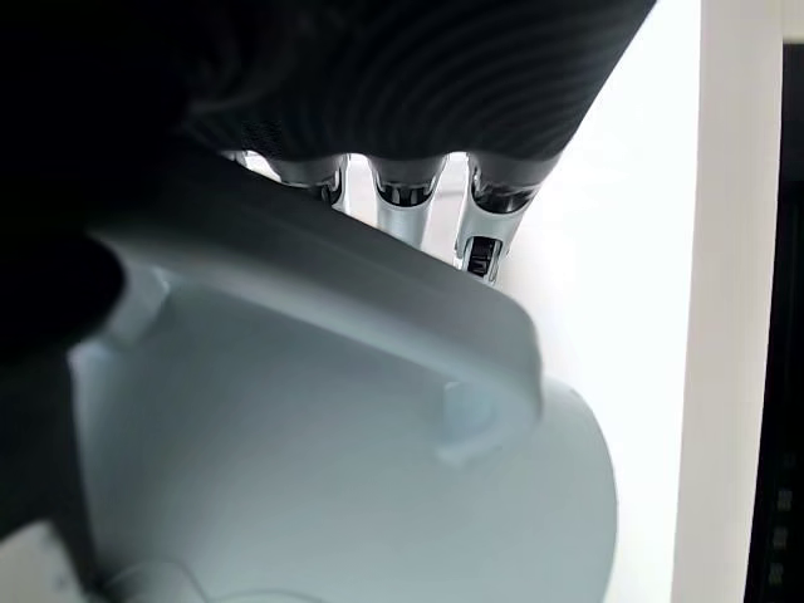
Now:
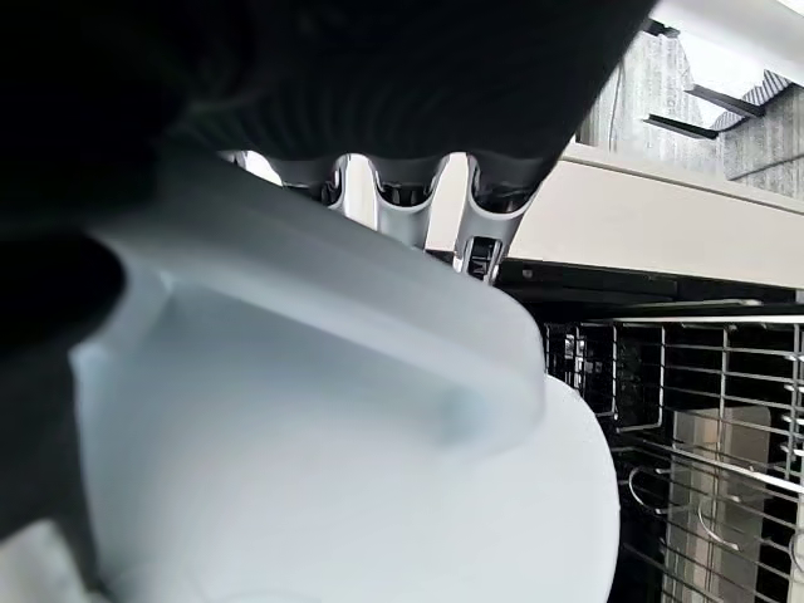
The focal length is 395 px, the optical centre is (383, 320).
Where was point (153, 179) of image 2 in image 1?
on the gripper
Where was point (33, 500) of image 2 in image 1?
on the gripper
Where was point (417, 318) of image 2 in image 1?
moved
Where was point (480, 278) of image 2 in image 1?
on the gripper
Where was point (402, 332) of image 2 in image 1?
moved
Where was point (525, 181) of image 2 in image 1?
on the gripper
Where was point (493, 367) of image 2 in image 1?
moved
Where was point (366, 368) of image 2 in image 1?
moved
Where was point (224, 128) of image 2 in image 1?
on the gripper
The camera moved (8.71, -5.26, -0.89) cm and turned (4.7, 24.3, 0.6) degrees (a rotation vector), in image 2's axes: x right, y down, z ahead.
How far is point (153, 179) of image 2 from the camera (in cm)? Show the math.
In image 1: it moves with the camera, so can't triangulate
Estimated depth ≈ 5.2 cm
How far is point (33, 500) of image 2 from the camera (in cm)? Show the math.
In image 1: it moves with the camera, so can't triangulate
Estimated depth ≈ 6.8 cm
